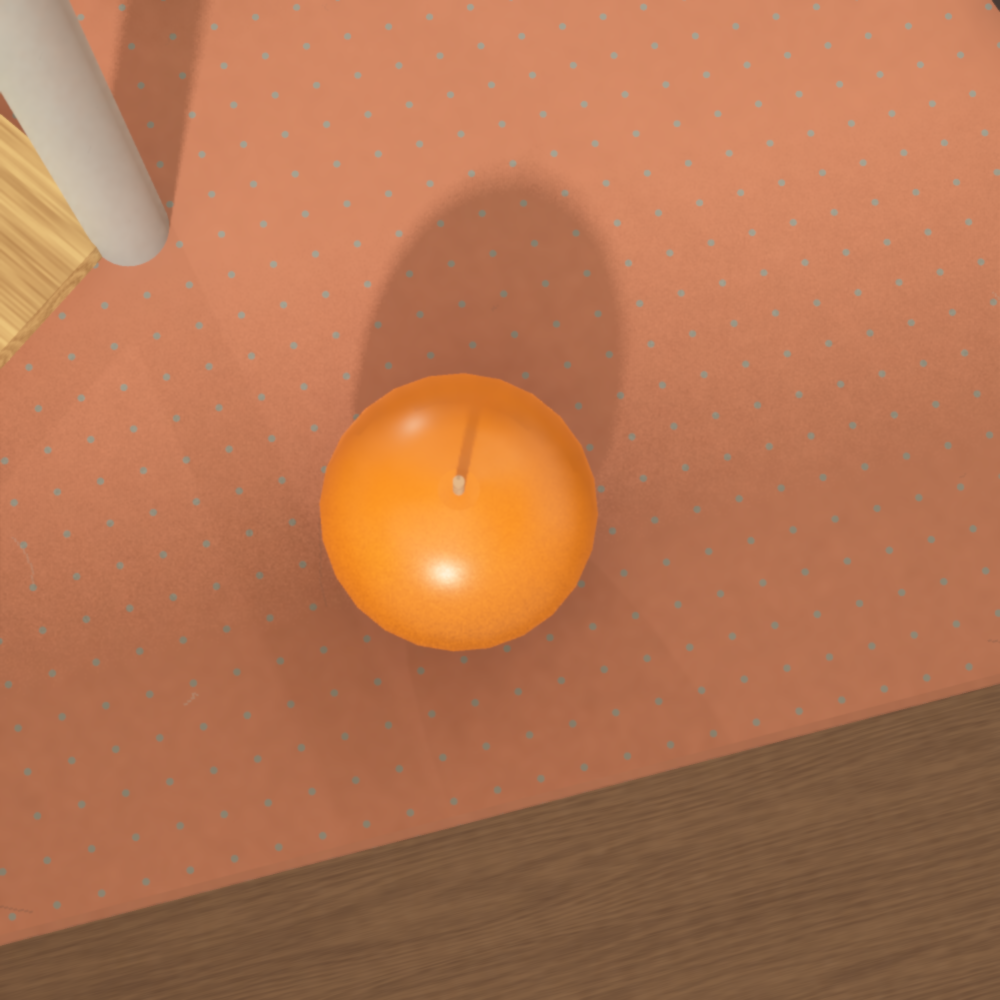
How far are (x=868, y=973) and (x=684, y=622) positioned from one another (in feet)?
2.55

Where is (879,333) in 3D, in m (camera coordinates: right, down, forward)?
(0.095, -0.041, 0.518)

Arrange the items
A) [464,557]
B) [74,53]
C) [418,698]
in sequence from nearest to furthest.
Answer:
1. [74,53]
2. [464,557]
3. [418,698]

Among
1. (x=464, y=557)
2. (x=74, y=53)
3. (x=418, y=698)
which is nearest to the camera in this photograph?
(x=74, y=53)

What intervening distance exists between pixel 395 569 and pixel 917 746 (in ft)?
2.78

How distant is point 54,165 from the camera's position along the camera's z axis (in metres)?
0.45

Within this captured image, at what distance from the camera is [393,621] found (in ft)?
1.52

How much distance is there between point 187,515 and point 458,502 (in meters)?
0.09

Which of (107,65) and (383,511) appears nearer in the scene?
(383,511)

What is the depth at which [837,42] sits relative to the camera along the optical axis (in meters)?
0.53

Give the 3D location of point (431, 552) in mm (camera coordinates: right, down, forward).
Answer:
(-15, 11, 449)

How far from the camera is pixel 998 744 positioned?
124.6 cm

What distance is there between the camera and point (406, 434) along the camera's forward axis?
0.46 meters

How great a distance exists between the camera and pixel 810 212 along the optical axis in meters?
0.52

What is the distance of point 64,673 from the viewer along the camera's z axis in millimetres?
500

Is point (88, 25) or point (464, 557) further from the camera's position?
point (88, 25)

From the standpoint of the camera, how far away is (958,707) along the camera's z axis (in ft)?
4.10

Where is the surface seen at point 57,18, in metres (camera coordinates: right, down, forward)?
(-0.081, -0.088, 0.380)

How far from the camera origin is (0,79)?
1.302 ft

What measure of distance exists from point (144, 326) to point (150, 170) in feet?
0.13

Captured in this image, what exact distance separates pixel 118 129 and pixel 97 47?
0.09 m

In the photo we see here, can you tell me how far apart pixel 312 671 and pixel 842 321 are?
157mm
